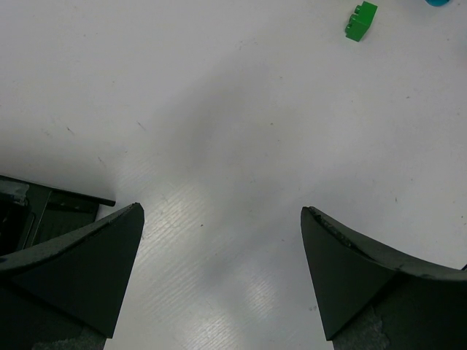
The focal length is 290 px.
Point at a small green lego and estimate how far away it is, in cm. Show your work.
Location: (360, 21)
Endpoints: (350, 16), (370, 25)
Size in the image = √((370 − 350)² + (25 − 16)²) = 22 px
Actual size ≈ 2.7 cm
Depth = focal length × actual size ÷ size in the image = 290 × 2.7 ÷ 22 = 35.6 cm
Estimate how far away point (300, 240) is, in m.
0.336
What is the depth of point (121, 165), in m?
0.343
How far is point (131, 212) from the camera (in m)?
0.135
